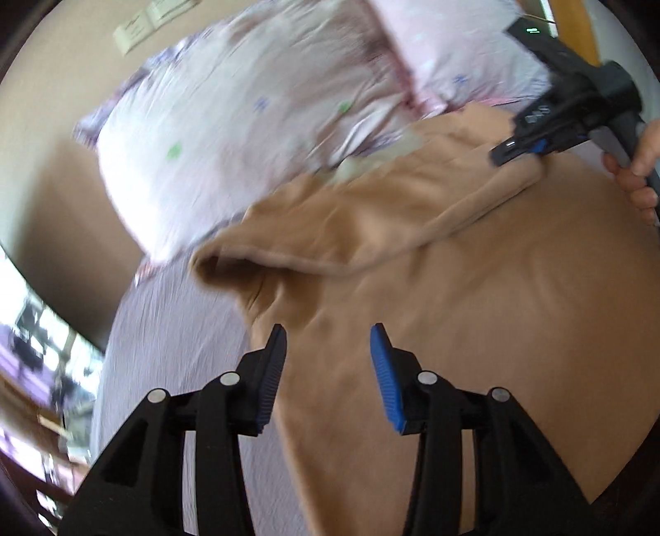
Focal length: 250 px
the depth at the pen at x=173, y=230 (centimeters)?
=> No pen in view
